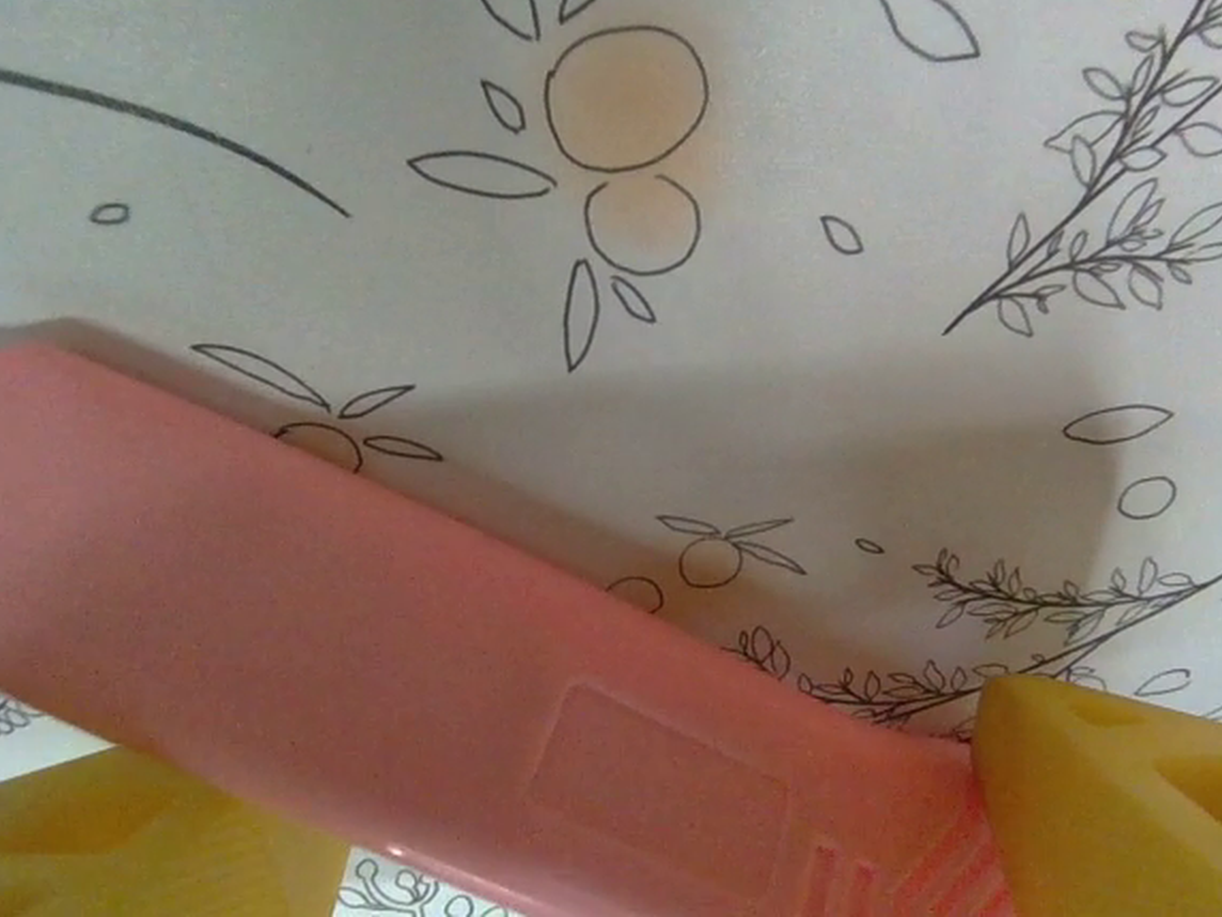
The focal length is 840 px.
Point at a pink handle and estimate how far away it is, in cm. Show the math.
Location: (218, 601)
Edges: (392, 854), (525, 553)
Size in pixels = √((525 − 392)² + (854 − 553)²) = 329 px
Physical size ≈ 2.8 cm
Distance from the camera = focal length × physical size ÷ size in pixels = 840 × 2.8 ÷ 329 = 7.1 cm
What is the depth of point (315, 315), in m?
0.070
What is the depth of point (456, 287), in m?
0.071
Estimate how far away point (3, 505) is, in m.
0.063
